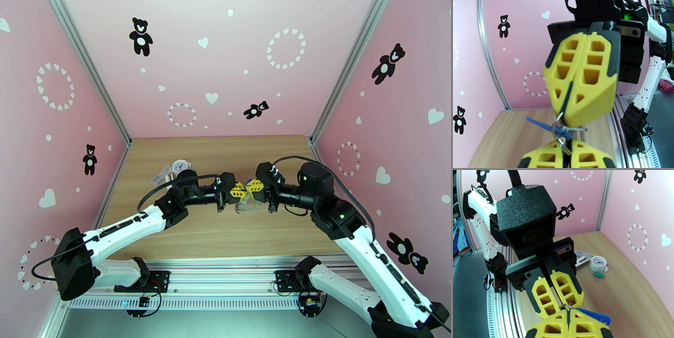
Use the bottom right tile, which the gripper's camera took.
Give me the range from the camera to the teal clip at <598, 274>. I need it in m. Leave out the unit. 0.58
Estimate depth: the spot at pixel <543, 265>. I need it in m. Leave out the unit. 0.14
Distance of the spot at pixel <517, 220> from the lens? I need it in m. Leave out the unit. 0.07
Distance of the white clock-face charm at <598, 263> from the lens? I need it in m. Leave out the unit. 0.61
closest to cam between the spot at pixel <546, 265> and the spot at pixel <543, 208>? spot at pixel <543, 208>
The spot at pixel <515, 197> is it farther from camera than the spot at pixel <476, 236>? Return a boolean. false
What's the range from the camera to the spot at pixel <616, 234>? I need it in m. Leave out the unit. 0.79
